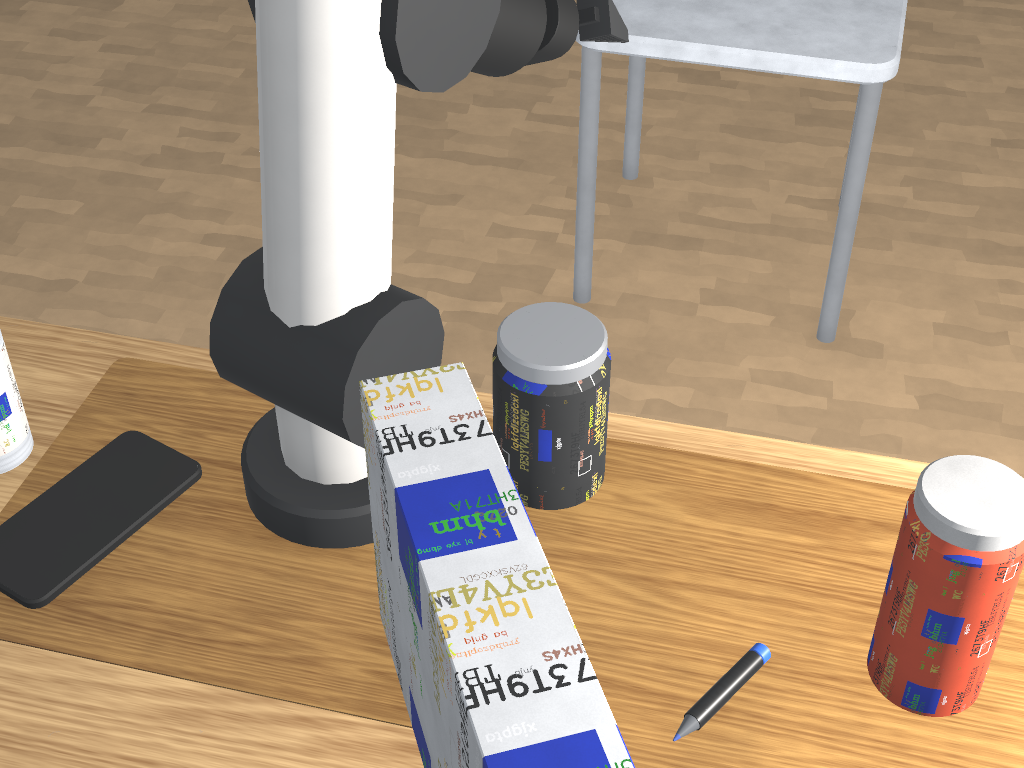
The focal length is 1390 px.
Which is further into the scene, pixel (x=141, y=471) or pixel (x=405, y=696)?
pixel (x=141, y=471)

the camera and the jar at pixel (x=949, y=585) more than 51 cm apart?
yes

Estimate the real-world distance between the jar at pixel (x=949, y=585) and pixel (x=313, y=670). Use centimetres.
36.6 cm

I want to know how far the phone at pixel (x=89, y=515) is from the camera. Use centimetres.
91.2 cm

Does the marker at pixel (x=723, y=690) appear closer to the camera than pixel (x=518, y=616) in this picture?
no

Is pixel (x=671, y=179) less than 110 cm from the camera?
no

